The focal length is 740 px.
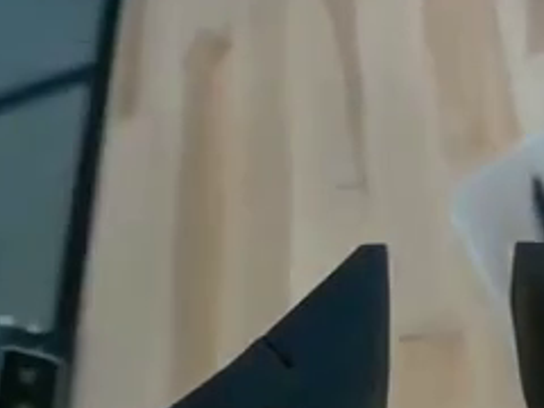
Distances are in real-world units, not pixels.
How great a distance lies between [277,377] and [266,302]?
32.6 centimetres

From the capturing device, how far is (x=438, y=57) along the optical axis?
1.307 feet

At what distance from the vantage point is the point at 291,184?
0.414 meters

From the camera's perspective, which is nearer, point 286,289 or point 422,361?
point 422,361

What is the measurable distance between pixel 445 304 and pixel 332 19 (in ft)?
0.642

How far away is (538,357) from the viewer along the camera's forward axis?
9.1cm

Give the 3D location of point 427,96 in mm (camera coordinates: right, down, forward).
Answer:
(84, -58, 392)

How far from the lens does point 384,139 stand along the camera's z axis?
395 millimetres

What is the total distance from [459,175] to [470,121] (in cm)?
3.1

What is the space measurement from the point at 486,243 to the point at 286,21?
0.201 metres

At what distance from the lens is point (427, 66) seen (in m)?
0.400

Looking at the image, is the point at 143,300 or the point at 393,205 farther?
the point at 143,300

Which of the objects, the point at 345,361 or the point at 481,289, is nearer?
the point at 345,361

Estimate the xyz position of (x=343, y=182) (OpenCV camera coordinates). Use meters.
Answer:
(0.039, -0.012, 0.397)

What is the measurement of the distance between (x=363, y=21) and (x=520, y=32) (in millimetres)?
97

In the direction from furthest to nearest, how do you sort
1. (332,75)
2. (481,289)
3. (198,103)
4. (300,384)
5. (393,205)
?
1. (198,103)
2. (332,75)
3. (393,205)
4. (481,289)
5. (300,384)

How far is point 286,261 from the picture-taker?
0.396 m

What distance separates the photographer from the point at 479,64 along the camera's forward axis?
0.383 metres

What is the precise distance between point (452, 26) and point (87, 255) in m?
0.253

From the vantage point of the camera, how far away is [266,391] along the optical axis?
2.61 inches

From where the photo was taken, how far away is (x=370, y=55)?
0.422m

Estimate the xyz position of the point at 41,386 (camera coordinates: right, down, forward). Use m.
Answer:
(-0.119, 0.096, 0.425)

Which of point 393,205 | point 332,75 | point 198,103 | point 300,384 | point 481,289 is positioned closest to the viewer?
point 300,384
